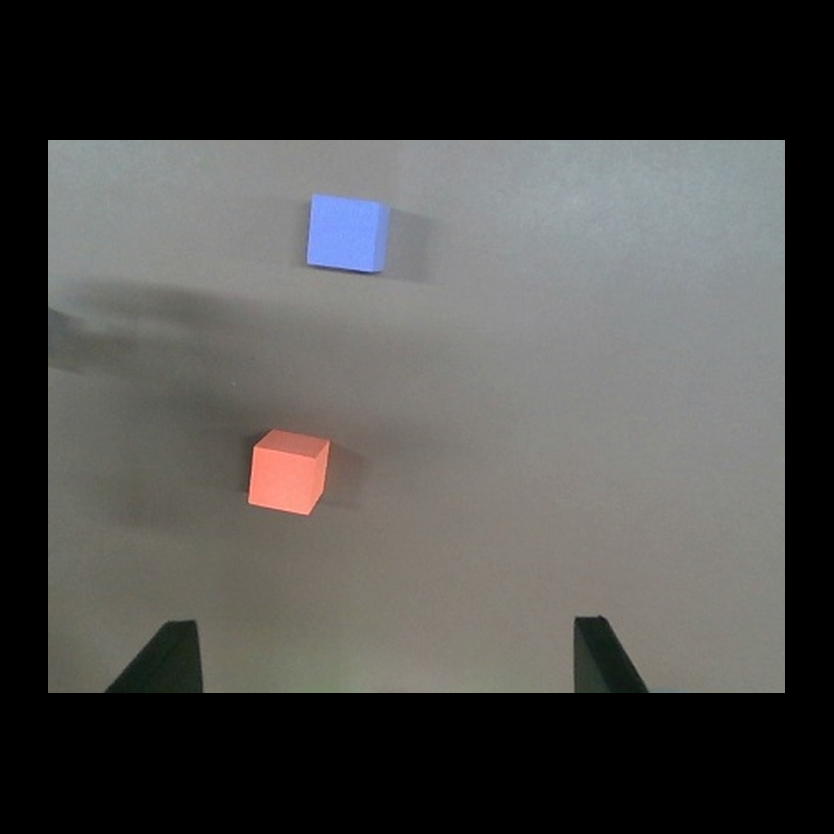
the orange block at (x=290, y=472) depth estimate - 612 mm.
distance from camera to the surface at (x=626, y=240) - 579 mm.
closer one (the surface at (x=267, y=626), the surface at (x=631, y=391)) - The surface at (x=631, y=391).
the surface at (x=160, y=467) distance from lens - 700 mm.
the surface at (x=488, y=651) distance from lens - 707 mm.
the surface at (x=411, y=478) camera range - 666 mm.
